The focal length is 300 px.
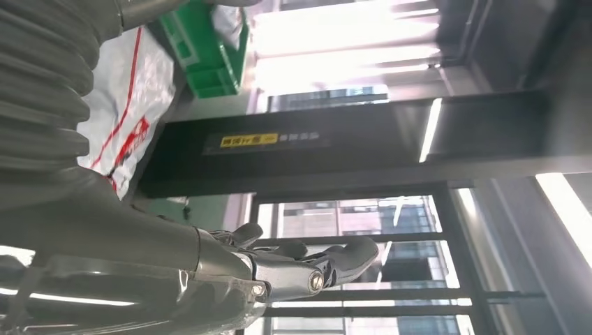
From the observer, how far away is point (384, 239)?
281.8cm

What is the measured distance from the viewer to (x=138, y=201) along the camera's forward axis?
45.4cm
